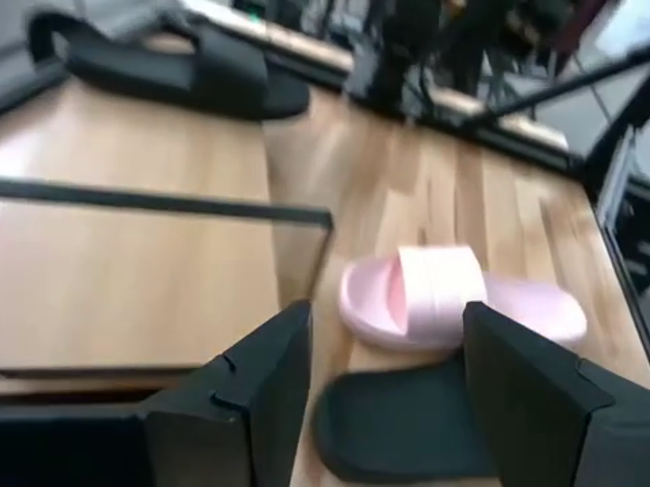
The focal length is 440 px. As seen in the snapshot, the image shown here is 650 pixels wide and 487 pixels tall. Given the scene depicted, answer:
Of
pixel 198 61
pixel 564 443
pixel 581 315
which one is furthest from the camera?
pixel 198 61

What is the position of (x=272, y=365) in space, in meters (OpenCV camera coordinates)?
(-0.008, 0.020, 0.071)

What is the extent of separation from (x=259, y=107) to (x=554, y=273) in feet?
1.306

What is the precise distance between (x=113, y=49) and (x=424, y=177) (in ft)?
1.308

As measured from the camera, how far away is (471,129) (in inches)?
27.54

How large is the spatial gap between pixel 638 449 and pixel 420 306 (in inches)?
12.69

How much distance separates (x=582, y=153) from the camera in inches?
27.96

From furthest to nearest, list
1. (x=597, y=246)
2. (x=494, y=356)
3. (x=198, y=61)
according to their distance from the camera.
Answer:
(x=597, y=246)
(x=198, y=61)
(x=494, y=356)

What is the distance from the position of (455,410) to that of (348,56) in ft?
2.191

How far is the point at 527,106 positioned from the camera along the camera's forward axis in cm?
64.7

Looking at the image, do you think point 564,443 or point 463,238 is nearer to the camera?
point 564,443

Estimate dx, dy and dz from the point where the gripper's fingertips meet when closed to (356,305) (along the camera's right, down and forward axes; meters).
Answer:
(0.010, 0.033, 0.268)

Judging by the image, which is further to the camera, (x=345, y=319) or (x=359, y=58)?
(x=359, y=58)

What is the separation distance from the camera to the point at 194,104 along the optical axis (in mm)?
481

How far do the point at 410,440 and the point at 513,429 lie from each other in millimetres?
252

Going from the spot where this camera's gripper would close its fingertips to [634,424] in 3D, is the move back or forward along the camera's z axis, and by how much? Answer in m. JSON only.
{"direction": "back", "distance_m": 0.060}

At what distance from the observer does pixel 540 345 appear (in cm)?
7.7

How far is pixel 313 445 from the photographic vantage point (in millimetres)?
310

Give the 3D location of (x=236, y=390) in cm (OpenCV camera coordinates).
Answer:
(-1.3, 2.1, 6.3)

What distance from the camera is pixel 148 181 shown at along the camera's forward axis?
393mm

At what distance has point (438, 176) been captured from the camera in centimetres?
61.0

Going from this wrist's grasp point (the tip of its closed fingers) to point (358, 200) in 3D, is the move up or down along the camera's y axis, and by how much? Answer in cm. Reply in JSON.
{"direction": "up", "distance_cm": 7.1}

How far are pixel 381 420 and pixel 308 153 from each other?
0.361m

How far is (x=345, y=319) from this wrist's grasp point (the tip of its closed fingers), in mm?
265

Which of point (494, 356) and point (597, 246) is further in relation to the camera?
point (597, 246)

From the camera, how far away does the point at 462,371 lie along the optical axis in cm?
35.6

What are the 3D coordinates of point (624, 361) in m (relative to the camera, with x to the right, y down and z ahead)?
(0.315, 0.125, 0.436)
